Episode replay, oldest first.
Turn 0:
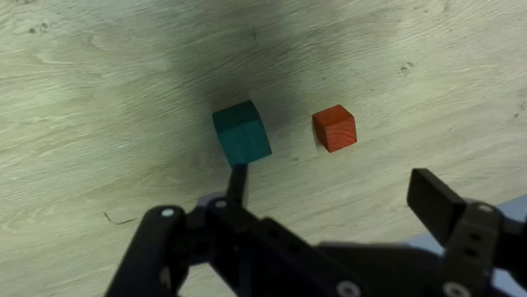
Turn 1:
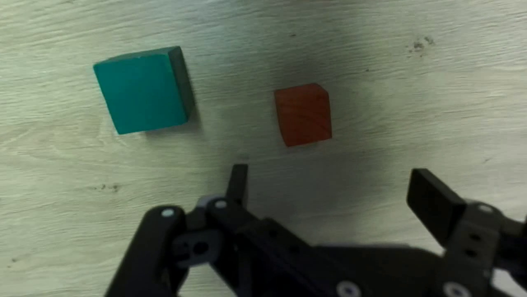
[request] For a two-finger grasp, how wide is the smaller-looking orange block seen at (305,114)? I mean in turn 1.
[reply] About 0.05 m across.
